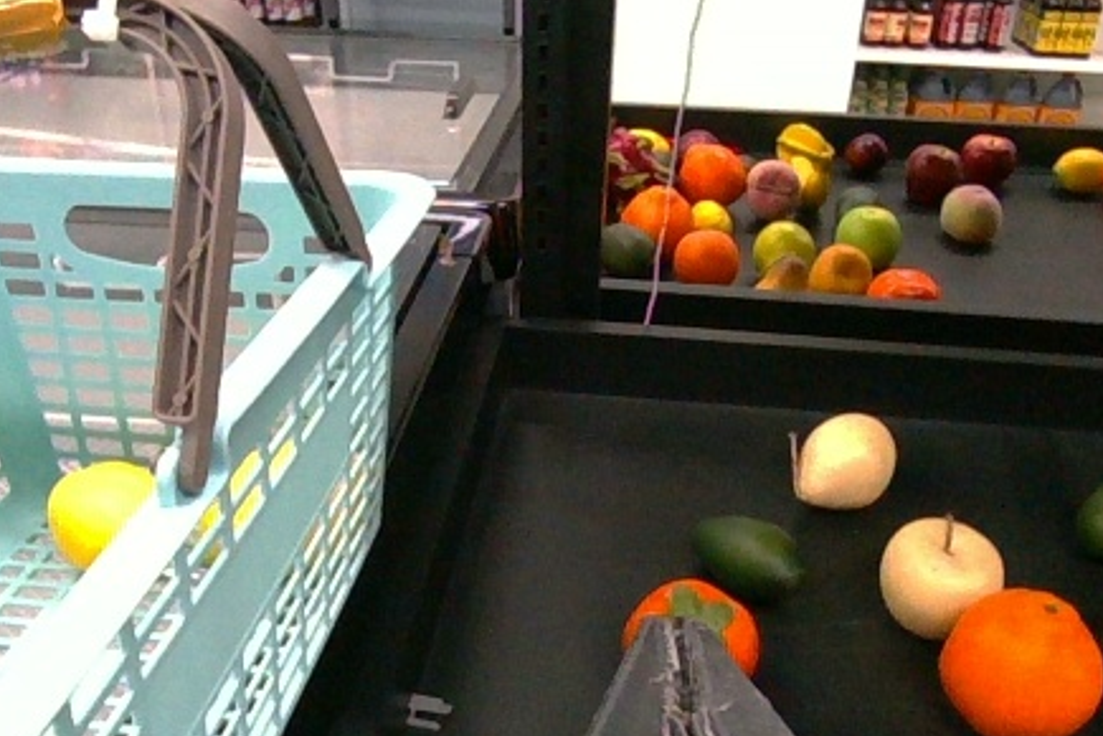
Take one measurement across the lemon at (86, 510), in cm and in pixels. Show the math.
Physical size ≈ 5.4 cm
Endpoints: (56, 545), (132, 460)
Apparent size = √((132 − 56)² + (545 − 460)²) = 114 px
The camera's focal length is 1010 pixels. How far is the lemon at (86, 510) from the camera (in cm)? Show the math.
Depth = focal length × physical size ÷ apparent size = 1010 × 5.4 ÷ 114 = 47.8 cm
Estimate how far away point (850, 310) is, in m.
1.035
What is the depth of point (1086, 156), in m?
1.547
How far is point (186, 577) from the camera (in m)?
0.290
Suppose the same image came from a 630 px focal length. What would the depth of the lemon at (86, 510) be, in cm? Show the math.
Depth = focal length × physical size ÷ apparent size = 630 × 5.4 ÷ 114 = 29.8 cm
